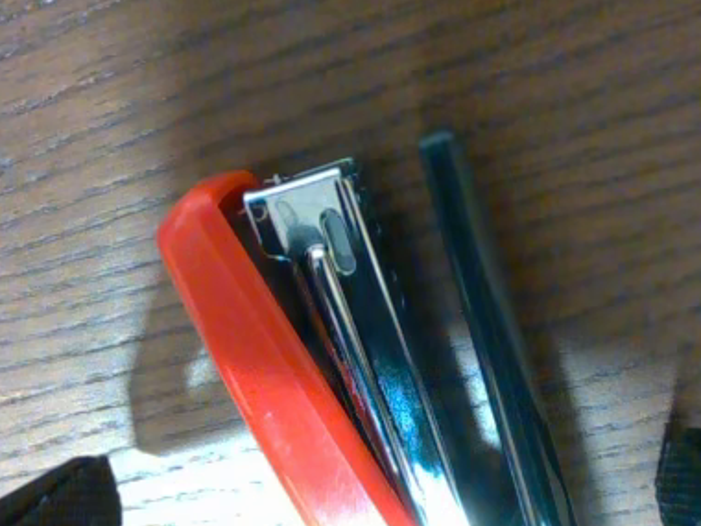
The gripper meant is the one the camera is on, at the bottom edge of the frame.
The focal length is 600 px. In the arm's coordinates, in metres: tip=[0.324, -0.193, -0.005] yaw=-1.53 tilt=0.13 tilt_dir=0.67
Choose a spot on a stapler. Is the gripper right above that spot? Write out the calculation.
Stapler: at (285, 283)
Where the gripper would land: (375, 501)
Offset right in the image: about -0.011 m
Offset up in the image: about 0.038 m
Image right, in the arm's axes = (cos(yaw), sin(yaw)) = (cos(-1.53), sin(-1.53)) = (0.041, -0.999)
Image up, in the arm's axes = (-sin(yaw), cos(yaw)) = (0.999, 0.041)
Move = offset right * image right + offset up * image up = -0.011 * (0.041, -0.999) + 0.038 * (0.999, 0.041) = (0.038, 0.013) m
Target = tip + move = (0.324, -0.193) + (0.038, 0.013) = (0.362, -0.180) m
Length of the move = sqrt(0.038^2 + 0.013^2) = 0.040 m
Lined up (within 0.02 m)? 0.040 >= 0.02, so no
